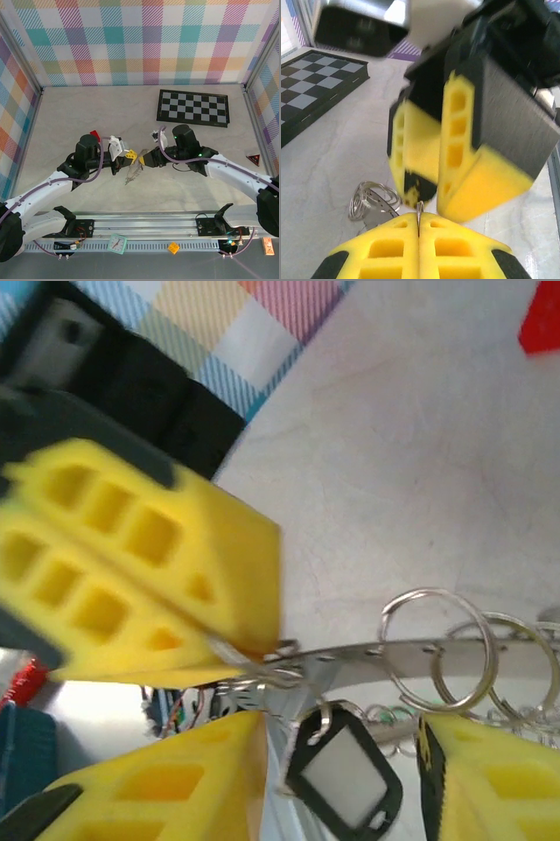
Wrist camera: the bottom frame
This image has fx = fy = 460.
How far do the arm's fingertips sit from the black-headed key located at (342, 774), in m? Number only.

0.013

